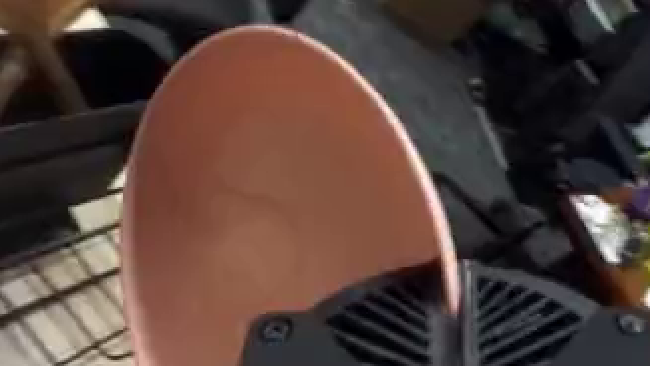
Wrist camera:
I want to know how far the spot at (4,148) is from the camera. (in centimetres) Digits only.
36.8
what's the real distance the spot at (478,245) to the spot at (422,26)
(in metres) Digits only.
0.937
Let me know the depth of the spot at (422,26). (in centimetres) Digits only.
274.2
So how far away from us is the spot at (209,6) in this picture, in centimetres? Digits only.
146.4
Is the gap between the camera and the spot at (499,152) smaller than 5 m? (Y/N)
Y
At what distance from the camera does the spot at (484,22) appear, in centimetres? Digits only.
297.9
